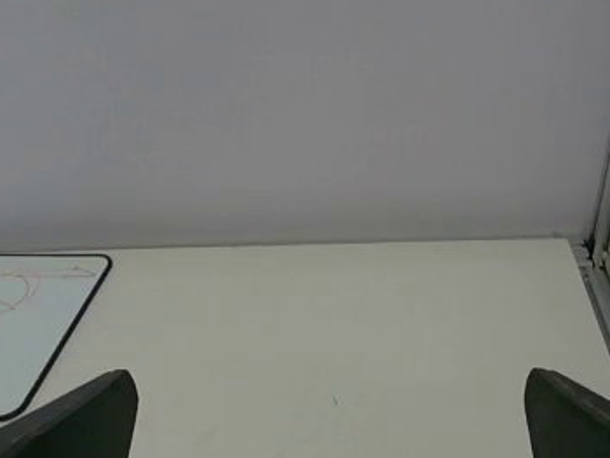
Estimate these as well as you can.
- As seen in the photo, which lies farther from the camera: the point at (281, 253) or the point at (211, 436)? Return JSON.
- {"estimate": "point at (281, 253)"}
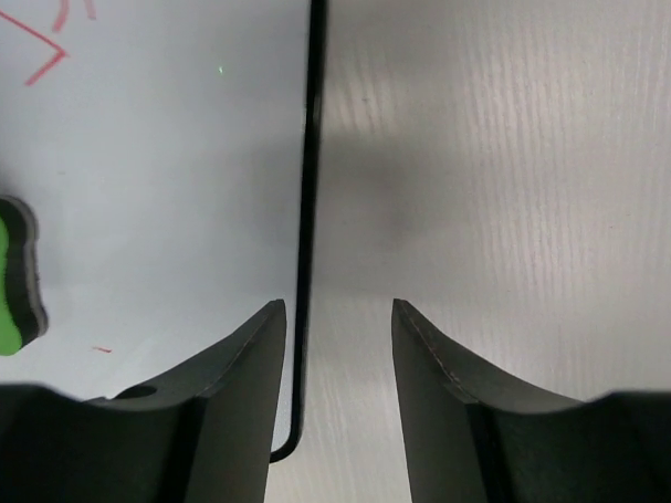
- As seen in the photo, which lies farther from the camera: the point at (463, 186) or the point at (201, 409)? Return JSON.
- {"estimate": "point at (463, 186)"}
